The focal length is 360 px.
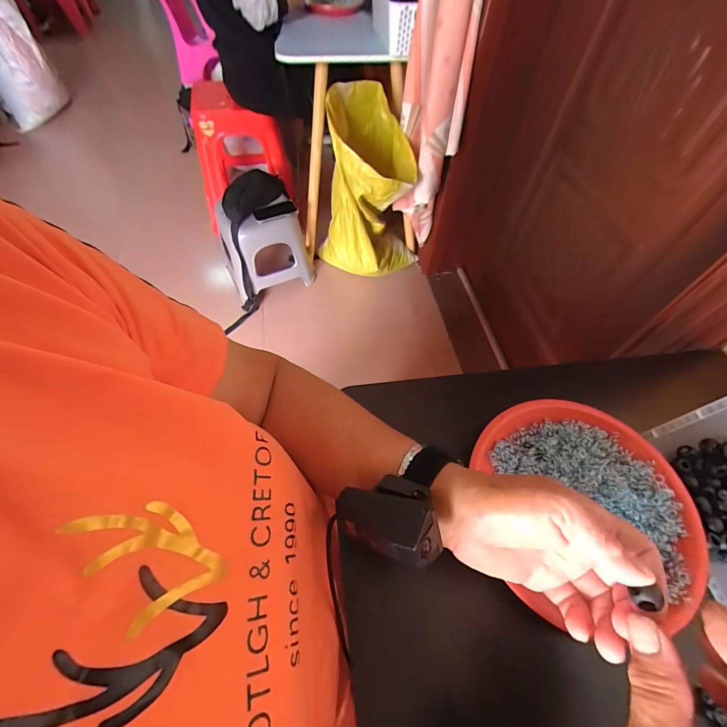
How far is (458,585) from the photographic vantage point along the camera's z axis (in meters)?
0.340

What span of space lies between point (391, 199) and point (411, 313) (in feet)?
1.761

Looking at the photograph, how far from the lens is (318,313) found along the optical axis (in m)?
1.615

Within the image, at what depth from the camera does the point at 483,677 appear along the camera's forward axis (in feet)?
1.015

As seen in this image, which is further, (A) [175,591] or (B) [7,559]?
(A) [175,591]

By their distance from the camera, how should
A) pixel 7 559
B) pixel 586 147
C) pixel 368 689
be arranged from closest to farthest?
1. pixel 7 559
2. pixel 368 689
3. pixel 586 147

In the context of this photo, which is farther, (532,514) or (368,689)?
(368,689)

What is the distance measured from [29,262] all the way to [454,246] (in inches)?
61.71

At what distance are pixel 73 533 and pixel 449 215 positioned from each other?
1.503 metres

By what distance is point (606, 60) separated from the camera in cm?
73.0

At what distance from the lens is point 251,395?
0.293 metres

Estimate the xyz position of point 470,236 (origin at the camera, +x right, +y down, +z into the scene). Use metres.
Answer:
(0.453, -0.534, 1.496)

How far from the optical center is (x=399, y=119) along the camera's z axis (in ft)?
3.723

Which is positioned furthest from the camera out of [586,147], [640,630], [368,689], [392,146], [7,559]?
[392,146]

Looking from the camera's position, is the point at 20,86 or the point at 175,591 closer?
the point at 175,591

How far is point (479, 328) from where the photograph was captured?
4.899ft

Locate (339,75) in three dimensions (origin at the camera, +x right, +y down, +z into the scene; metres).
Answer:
(-0.069, -0.819, 1.011)

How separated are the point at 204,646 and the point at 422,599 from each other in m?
0.243

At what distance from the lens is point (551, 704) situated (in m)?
0.289

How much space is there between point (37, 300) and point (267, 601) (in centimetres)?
18.7

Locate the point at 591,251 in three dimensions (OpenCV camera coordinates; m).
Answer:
(0.762, -0.375, 1.188)

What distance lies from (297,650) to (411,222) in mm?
1461

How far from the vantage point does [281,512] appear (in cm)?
22.0
